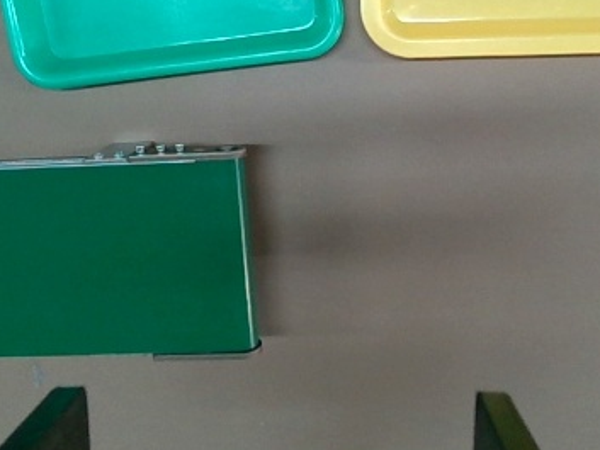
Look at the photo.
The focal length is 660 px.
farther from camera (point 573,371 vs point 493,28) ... point 573,371
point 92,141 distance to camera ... 54.1 centimetres
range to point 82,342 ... 51.8 centimetres
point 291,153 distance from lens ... 52.9 centimetres
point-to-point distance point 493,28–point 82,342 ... 39.2 centimetres
